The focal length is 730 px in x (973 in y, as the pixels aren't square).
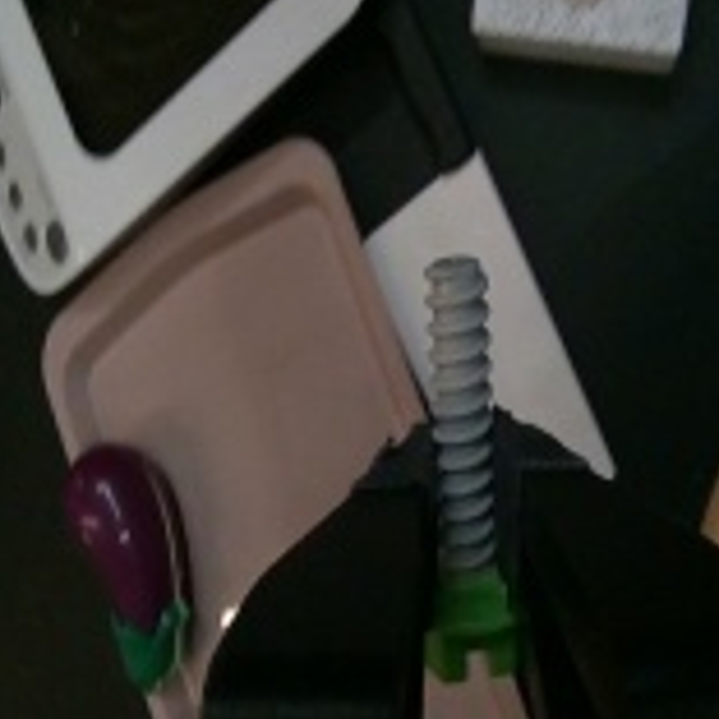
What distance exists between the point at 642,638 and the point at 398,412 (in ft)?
0.688

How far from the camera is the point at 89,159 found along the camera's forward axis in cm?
28.5

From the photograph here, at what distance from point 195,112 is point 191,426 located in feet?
0.325

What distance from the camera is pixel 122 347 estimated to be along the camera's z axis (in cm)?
32.3

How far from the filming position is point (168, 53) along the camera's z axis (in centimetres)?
27.6

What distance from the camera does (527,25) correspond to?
0.244 m

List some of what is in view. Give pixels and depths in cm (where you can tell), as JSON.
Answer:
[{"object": "green screw", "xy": [477, 624]}, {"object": "plate", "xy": [274, 380], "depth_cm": 30.0}]

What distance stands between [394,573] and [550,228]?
194 millimetres

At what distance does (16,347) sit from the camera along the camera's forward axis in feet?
1.126

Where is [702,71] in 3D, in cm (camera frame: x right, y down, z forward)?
(12.0, -7.6, 24.4)

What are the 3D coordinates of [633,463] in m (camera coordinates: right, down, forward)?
(0.099, 0.028, 0.254)

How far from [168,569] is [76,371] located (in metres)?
0.080

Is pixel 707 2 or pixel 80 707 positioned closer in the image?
pixel 707 2

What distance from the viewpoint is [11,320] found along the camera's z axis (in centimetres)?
34.4

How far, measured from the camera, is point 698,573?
0.080 m

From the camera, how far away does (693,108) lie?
9.65 inches
